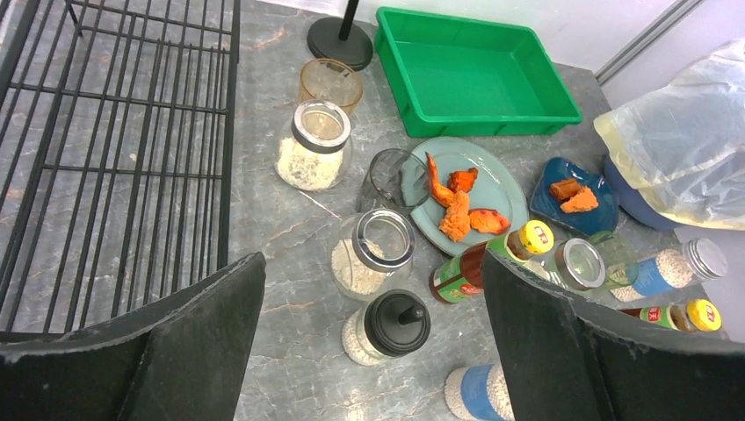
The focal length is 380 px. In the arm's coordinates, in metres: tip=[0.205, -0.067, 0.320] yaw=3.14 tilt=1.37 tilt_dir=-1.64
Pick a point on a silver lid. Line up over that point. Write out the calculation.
Silver lid: pixel (376, 262)
Spot straight below the gripper: (279, 356)
Gap right in the image ≈ 0.076 m
Gap up in the image ≈ 0.081 m
Image right, in the arm's axes = (cos(yaw), sin(yaw)) = (cos(3.14), sin(3.14)) = (-1.000, 0.002)
Image up, in the arm's axes = (-sin(yaw), cos(yaw)) = (-0.002, -1.000)
Move = gap right × image right + gap up × image up = 0.076 × (-1.000, 0.002) + 0.081 × (-0.002, -1.000) = (-0.076, -0.081) m
Goal = tip + move = (0.205, -0.067) + (-0.076, -0.081) = (0.129, -0.148) m
Distance to move = √((-0.076)² + (-0.081)²) = 0.111 m
Already lined up (within 0.02 m)? 0.111 ≥ 0.02, so no
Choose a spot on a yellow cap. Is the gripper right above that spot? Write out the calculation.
Yellow cap: pixel (705, 316)
Spot straight below the gripper: (279, 356)
Gap right in the image ≈ 0.415 m
Gap up in the image ≈ 0.033 m
Image right, in the arm's axes = (cos(yaw), sin(yaw)) = (cos(3.14), sin(3.14)) = (-1.000, 0.002)
Image up, in the arm's axes = (-sin(yaw), cos(yaw)) = (-0.002, -1.000)
Move = gap right × image right + gap up × image up = 0.415 × (-1.000, 0.002) + 0.033 × (-0.002, -1.000) = (-0.415, -0.032) m
Goal = tip + move = (0.205, -0.067) + (-0.415, -0.032) = (-0.210, -0.099) m
Distance to move = √((-0.415)² + (-0.032)²) = 0.416 m
Lined up (within 0.02 m)? 0.416 ≥ 0.02, so no
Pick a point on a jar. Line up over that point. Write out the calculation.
Jar: pixel (314, 142)
Spot straight below the gripper: (279, 356)
Gap right in the image ≈ 0.001 m
Gap up in the image ≈ 0.213 m
Image right, in the arm's axes = (cos(yaw), sin(yaw)) = (cos(3.14), sin(3.14)) = (-1.000, 0.002)
Image up, in the arm's axes = (-sin(yaw), cos(yaw)) = (-0.002, -1.000)
Move = gap right × image right + gap up × image up = 0.001 × (-1.000, 0.002) + 0.213 × (-0.002, -1.000) = (-0.001, -0.213) m
Goal = tip + move = (0.205, -0.067) + (-0.001, -0.213) = (0.204, -0.280) m
Distance to move = √((-0.001)² + (-0.213)²) = 0.213 m
Already lined up (within 0.02 m)? 0.213 ≥ 0.02, so no
